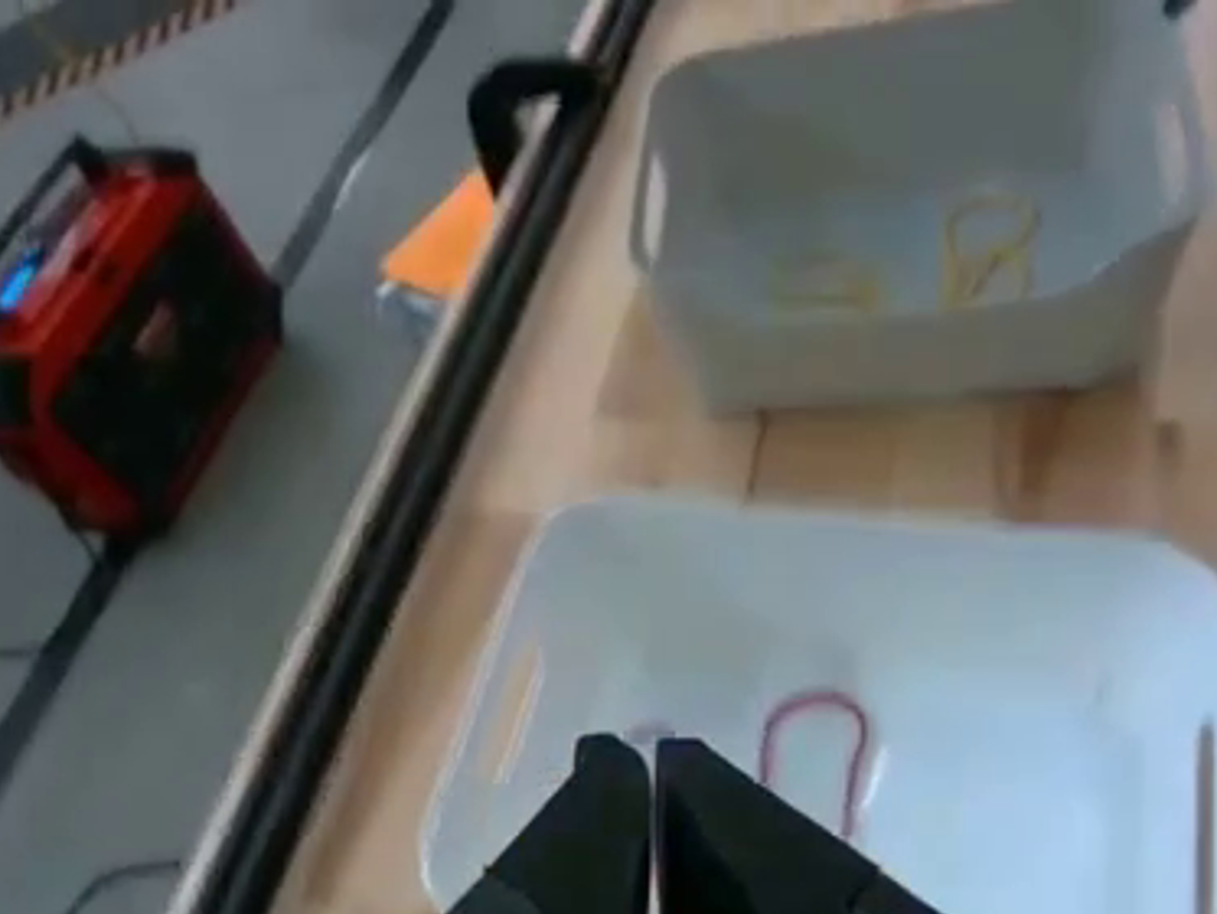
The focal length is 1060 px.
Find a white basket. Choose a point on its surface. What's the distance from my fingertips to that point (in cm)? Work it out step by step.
Where the fingertips would meet: at (651, 783), depth ~ 11.0 cm
White basket: at (830, 135), depth ~ 46.0 cm
Ahead = object depth - fingertip depth = 46.0 - 11.0 = 35.0 cm
Right of the fingertips ~ 11.1 cm
Down from the fingertips ~ -22.1 cm
Distance = sqrt(ahead**2 + right**2 + down**2) = sqrt(35.0**2 + 11.1**2 + (-22.1)**2) = 42.9 cm
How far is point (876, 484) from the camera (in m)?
0.41
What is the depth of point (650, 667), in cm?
38.1
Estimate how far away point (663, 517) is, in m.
0.33
